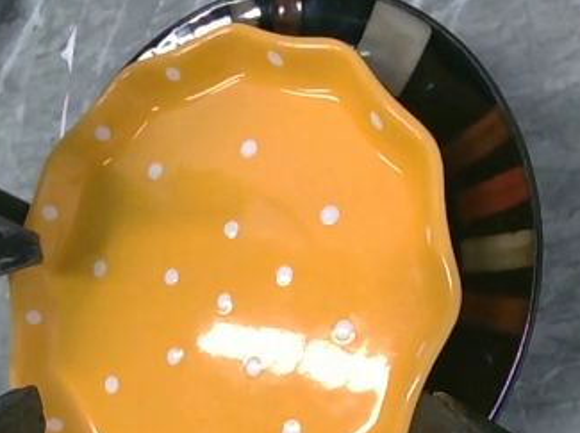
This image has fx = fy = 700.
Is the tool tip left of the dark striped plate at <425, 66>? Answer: Yes
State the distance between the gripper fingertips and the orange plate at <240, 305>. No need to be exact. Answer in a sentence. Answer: Distance from the claw tips to the orange plate at <240, 305> is estimated at 12 cm.
